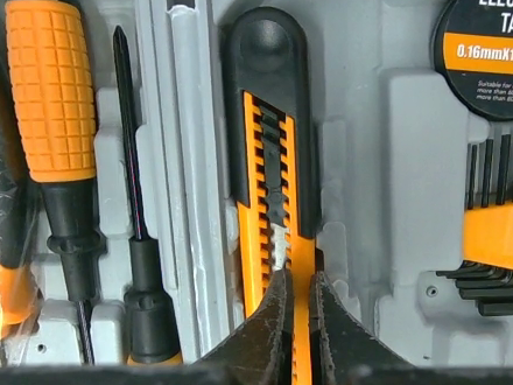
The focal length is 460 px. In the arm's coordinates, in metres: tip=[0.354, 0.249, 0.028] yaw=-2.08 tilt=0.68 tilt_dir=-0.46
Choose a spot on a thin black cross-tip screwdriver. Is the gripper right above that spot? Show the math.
Thin black cross-tip screwdriver: pixel (150, 315)
Going straight down, the gripper lands at: (301, 282)
Gap right in the picture ≈ -0.051 m
Gap up in the picture ≈ -0.011 m
Picture right, in the arm's axes = (cos(yaw), sin(yaw)) = (cos(-2.08), sin(-2.08)) = (-0.487, -0.873)
Picture up, in the arm's axes = (-sin(yaw), cos(yaw)) = (0.873, -0.487)
Move = gap right · picture right + gap up · picture up = -0.051 · (-0.487, -0.873) + (-0.011) · (0.873, -0.487) = (0.015, 0.050) m
New position = tip + move = (0.354, 0.249) + (0.015, 0.050) = (0.369, 0.299) m
Length of the move = √(0.015² + 0.050²) = 0.052 m
Lined up (within 0.02 m)? 0.052 ≥ 0.02, so no
